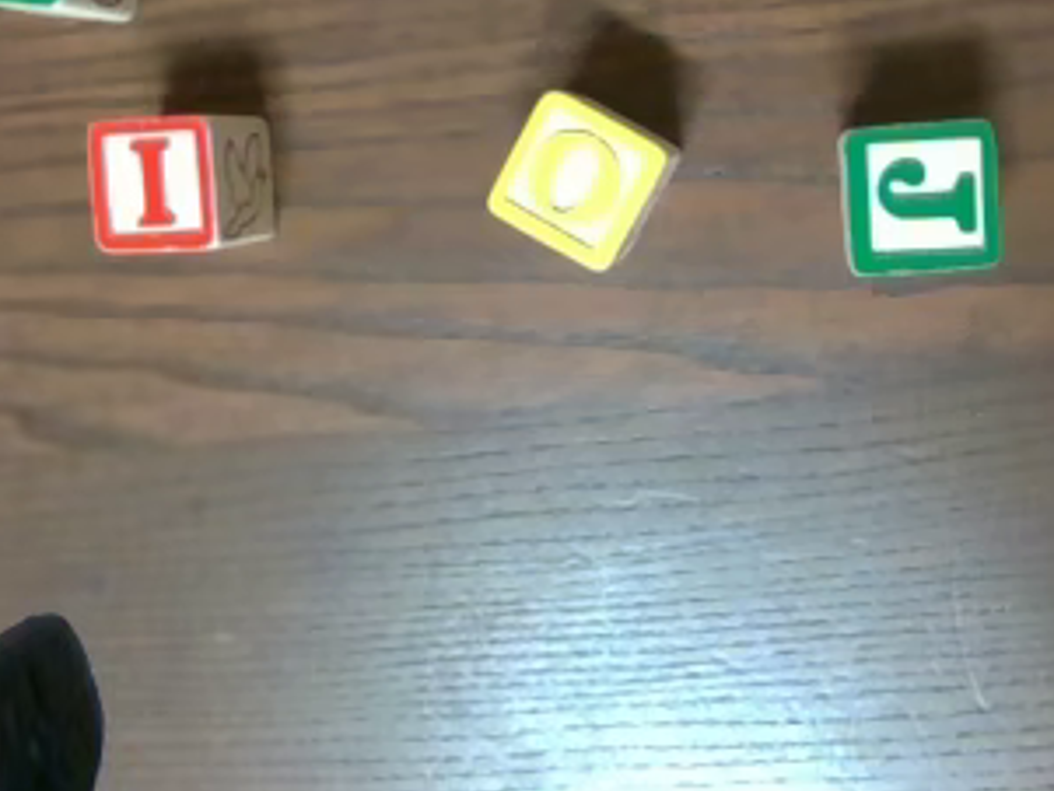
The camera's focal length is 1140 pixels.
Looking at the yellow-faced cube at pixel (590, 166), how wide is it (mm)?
31 millimetres.

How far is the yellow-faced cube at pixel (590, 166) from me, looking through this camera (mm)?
239 millimetres.

